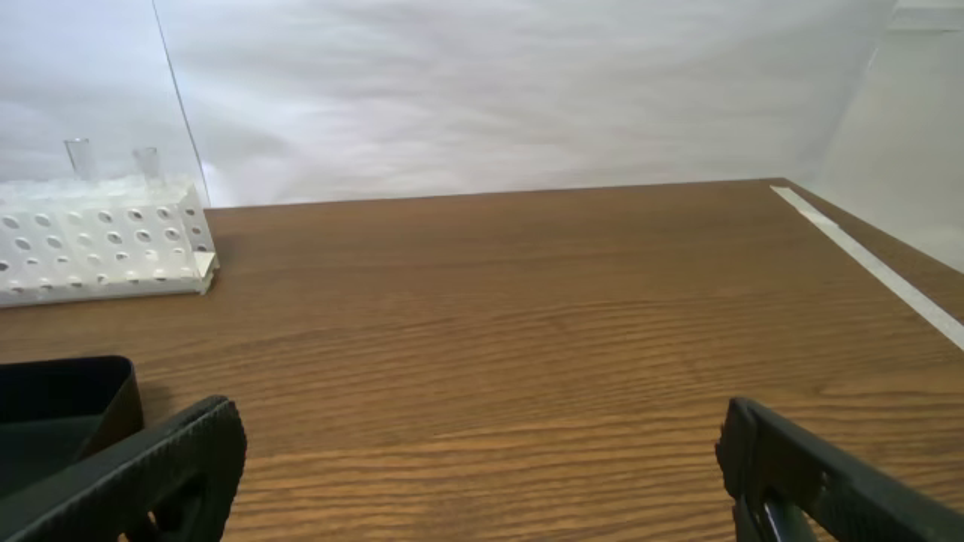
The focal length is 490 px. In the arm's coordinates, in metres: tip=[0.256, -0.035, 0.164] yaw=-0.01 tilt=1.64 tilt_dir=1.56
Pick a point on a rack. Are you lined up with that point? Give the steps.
Rack: at (97, 247)
Where the gripper would land if lowered straight down: below the picture
Error right in the picture ≈ -0.335 m
Error up in the picture ≈ 0.265 m
Picture right, in the arm's axes = (cos(yaw), sin(yaw)) = (cos(-0.01), sin(-0.01)) = (1.000, -0.010)
Picture up, in the arm's axes = (-sin(yaw), cos(yaw)) = (0.010, 1.000)
Move = error right · picture right + error up · picture up = -0.335 · (1.000, -0.010) + 0.265 · (0.010, 1.000) = (-0.332, 0.268) m
Target = tip + move = (0.256, -0.035) + (-0.332, 0.268) = (-0.076, 0.233) m
Distance to move = √((-0.332)² + 0.268²) = 0.427 m
Lined up (within 0.02 m)? 0.427 ≥ 0.02, so no
